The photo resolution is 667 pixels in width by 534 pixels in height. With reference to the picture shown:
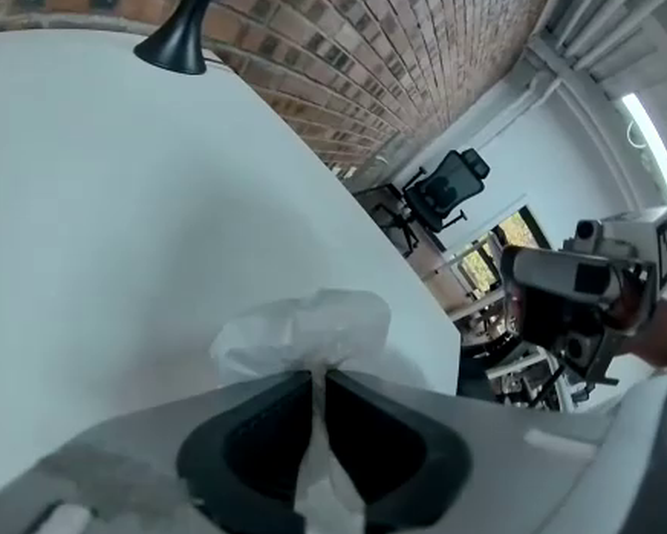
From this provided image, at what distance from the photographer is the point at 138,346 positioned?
7.0 cm

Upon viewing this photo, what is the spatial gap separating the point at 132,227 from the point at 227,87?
0.259 metres

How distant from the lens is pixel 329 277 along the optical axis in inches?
6.68

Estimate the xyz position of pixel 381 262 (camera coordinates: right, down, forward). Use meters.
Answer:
(0.050, -0.005, 0.238)

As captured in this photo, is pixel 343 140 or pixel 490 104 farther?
pixel 490 104

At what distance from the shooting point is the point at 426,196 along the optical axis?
2.369m

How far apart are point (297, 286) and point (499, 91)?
132.23 inches

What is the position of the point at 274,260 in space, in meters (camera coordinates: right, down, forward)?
(-0.037, -0.004, 0.143)

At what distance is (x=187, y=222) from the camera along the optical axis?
0.112 metres

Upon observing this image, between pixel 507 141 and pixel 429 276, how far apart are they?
6.274 feet

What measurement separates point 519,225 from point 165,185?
3731mm

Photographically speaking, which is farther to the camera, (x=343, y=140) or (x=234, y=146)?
(x=343, y=140)

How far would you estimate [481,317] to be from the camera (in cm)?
291.3

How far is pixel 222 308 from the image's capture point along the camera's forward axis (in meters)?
0.104

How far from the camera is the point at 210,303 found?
101 millimetres

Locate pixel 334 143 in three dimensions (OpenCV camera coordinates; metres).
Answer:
(0.011, -0.554, 0.953)

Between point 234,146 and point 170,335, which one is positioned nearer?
point 170,335

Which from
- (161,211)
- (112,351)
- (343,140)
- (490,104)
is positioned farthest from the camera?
(490,104)

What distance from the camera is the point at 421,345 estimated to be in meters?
0.209

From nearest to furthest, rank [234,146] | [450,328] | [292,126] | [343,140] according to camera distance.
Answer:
1. [234,146]
2. [450,328]
3. [292,126]
4. [343,140]

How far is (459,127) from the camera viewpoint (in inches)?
92.71

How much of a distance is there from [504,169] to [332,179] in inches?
124.94

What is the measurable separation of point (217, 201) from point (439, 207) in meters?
2.595
